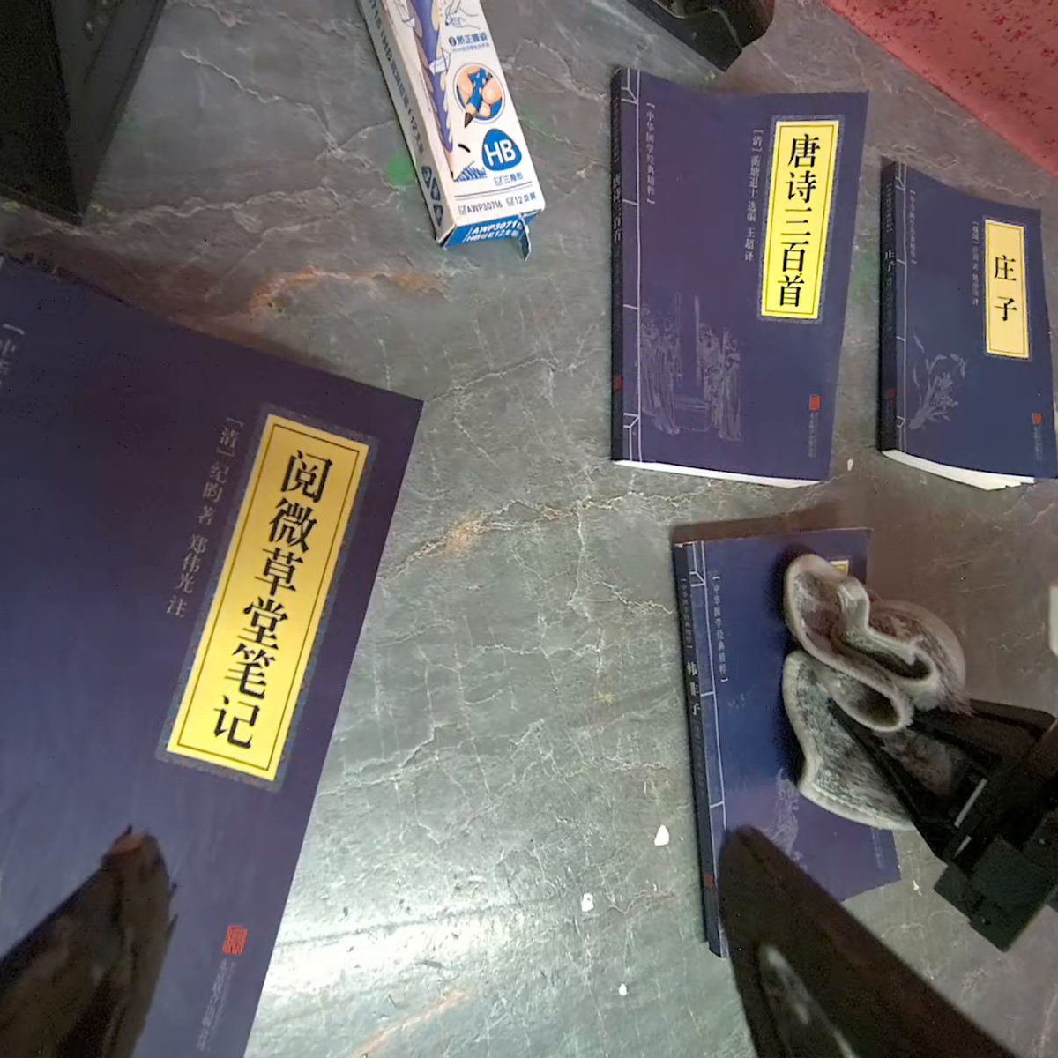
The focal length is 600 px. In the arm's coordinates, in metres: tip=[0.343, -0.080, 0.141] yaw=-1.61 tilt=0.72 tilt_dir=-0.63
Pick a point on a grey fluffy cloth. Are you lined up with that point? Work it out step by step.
Grey fluffy cloth: pixel (882, 663)
Going straight down, the gripper lands at: (320, 748)
Offset right in the image ≈ 0.277 m
Offset up in the image ≈ 0.007 m
Image right, in the arm's axes = (cos(yaw), sin(yaw)) = (cos(-1.61), sin(-1.61)) = (-0.039, -0.999)
Image up, in the arm's axes = (-sin(yaw), cos(yaw)) = (0.999, -0.039)
Move = offset right · image right + offset up · image up = 0.277 · (-0.039, -0.999) + 0.007 · (0.999, -0.039) = (-0.004, -0.277) m
Goal = tip + move = (0.343, -0.080) + (-0.004, -0.277) = (0.339, -0.357) m
Length of the move = √((-0.004)² + (-0.277)²) = 0.277 m
Lined up (within 0.02 m)? 0.277 ≥ 0.02, so no
